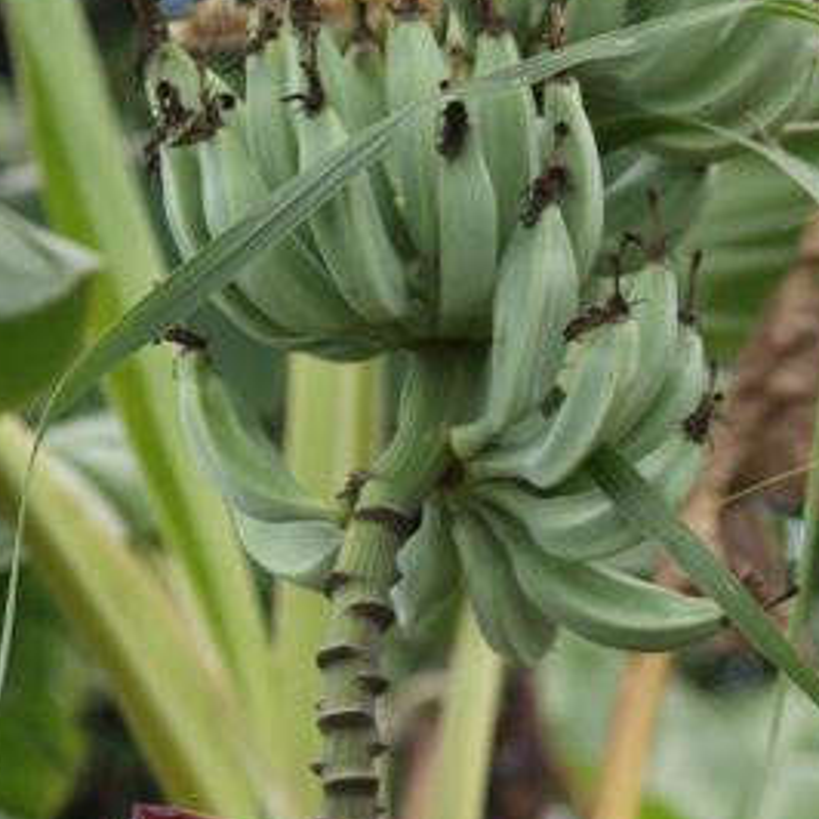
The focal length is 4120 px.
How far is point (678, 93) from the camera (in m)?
2.05
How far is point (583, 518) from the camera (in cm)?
188.9
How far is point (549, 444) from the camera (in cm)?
186.6
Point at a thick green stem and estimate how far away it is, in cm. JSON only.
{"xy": [364, 678], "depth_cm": 175.4}
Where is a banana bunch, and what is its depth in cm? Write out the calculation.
Pixel: (389, 207)
Opposite edges: (158, 127), (601, 220)
Apparent size = √((601 − 158)² + (220 − 127)²) = 453 px
Real size ≈ 21.0 cm
Depth = focal length × real size ÷ apparent size = 4120 × 21.0 ÷ 453 = 191.0 cm
